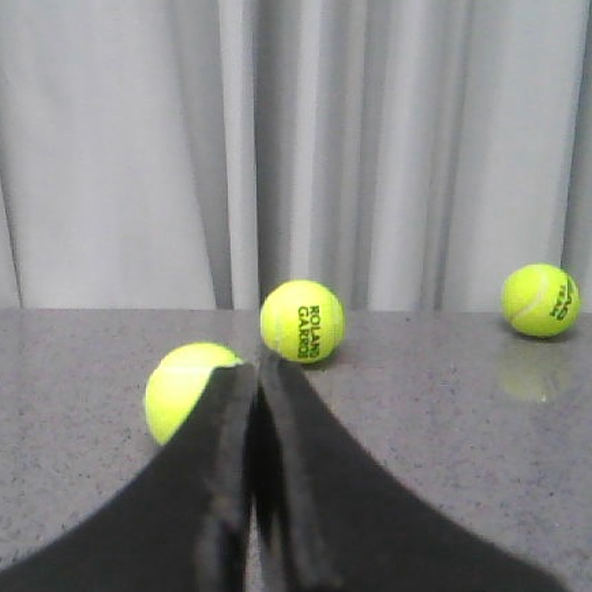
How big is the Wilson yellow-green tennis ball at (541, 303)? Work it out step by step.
Real size ≈ 6.4 cm
Endpoints: (541, 263), (541, 336)
Size in the image = 336 - 263 = 73 px
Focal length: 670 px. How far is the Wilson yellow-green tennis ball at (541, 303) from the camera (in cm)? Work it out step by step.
Distance = focal length · real size / size in the image = 670 · 6.4 / 73 = 58.7 cm
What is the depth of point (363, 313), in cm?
68.1
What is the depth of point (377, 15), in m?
0.625
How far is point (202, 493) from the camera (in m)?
0.075
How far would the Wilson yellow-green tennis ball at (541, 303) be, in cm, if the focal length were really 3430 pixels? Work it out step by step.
Distance = focal length · real size / size in the image = 3430 · 6.4 / 73 = 300.7 cm
